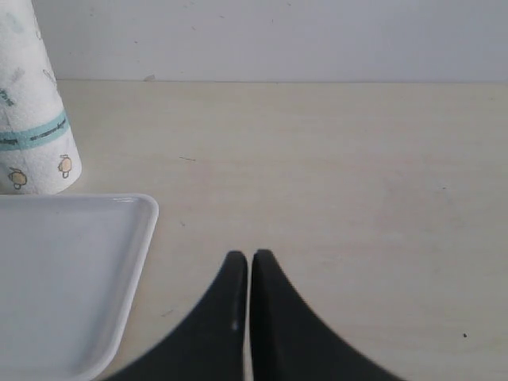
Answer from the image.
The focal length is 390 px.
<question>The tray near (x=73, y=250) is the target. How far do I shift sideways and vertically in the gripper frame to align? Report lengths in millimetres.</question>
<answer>The sideways and vertical offset from the gripper's axis to the tray near (x=73, y=250) is 159 mm to the left and 117 mm down.</answer>
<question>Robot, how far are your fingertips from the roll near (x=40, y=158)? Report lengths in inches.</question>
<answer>Roughly 13.9 in.</answer>
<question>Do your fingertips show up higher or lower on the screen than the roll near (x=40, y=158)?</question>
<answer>The fingertips are lower in the photo.</answer>
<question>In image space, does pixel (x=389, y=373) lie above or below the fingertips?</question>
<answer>Pixel (x=389, y=373) appears below the fingertips in the image.</answer>
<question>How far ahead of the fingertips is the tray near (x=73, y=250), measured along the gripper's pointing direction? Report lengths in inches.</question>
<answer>8.3 in in the pointing direction.</answer>
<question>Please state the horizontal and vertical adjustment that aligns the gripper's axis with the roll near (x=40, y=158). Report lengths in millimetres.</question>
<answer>You'd move 210 mm to the left and 52 mm down.</answer>
